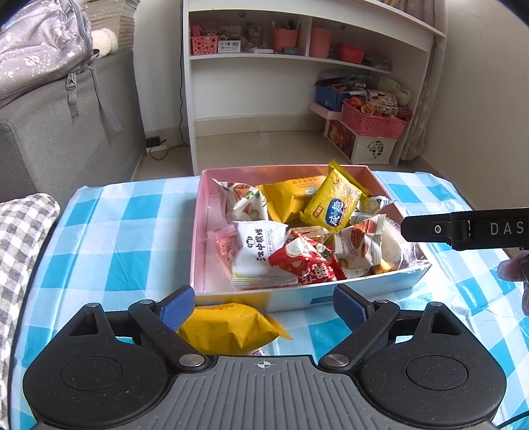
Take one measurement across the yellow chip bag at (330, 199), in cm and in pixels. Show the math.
Real span ≈ 5.2 cm
Edge pixels: (317, 190), (351, 214)
Apparent span = √((351 - 317)² + (214 - 190)²) = 42 px
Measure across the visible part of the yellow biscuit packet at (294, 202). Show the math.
Real span ≈ 5.4 cm
Edge pixels: (290, 179), (297, 219)
Apparent span = √((297 - 290)² + (219 - 179)²) = 41 px
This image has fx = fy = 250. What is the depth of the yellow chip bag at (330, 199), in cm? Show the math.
Depth = focal length · real span / apparent span = 250 · 5.2 / 42 = 31.0 cm
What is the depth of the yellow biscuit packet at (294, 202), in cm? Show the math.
Depth = focal length · real span / apparent span = 250 · 5.4 / 41 = 32.9 cm
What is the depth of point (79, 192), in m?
0.362
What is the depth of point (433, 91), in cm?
79.8
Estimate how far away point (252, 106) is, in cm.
118.3
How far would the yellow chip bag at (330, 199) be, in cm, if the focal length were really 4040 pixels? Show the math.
Depth = focal length · real span / apparent span = 4040 · 5.2 / 42 = 500.2 cm
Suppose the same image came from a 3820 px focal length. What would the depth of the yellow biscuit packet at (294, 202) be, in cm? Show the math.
Depth = focal length · real span / apparent span = 3820 · 5.4 / 41 = 503.1 cm
